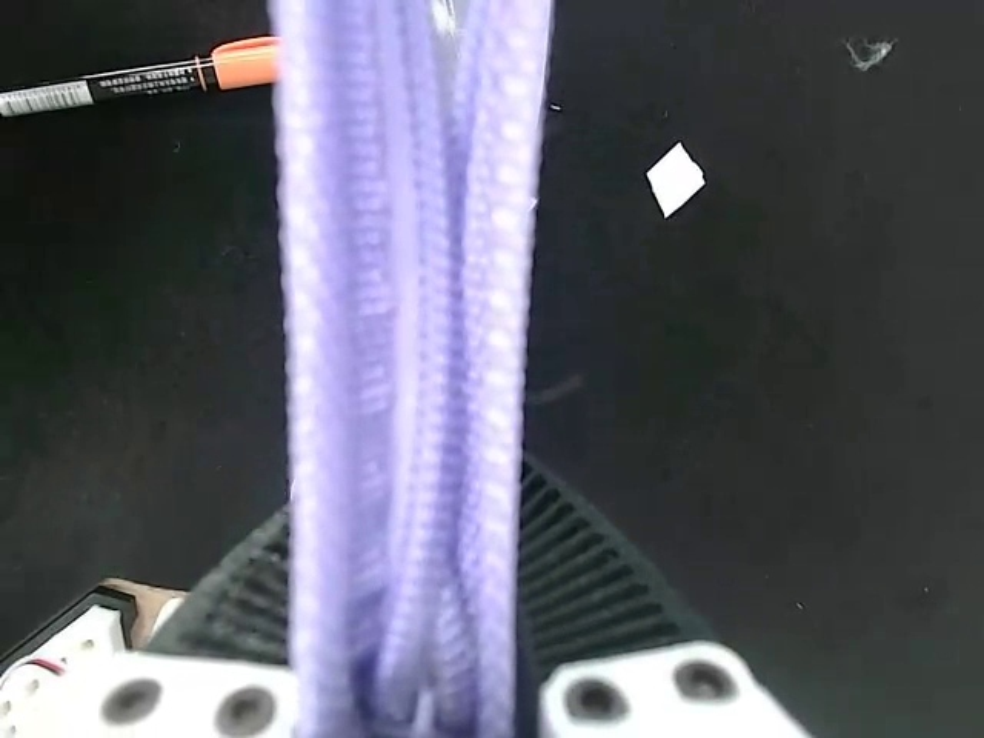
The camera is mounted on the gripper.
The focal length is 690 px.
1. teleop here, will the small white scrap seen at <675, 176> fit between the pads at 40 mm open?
yes
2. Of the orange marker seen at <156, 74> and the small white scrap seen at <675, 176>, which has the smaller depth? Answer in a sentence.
The orange marker is closest.
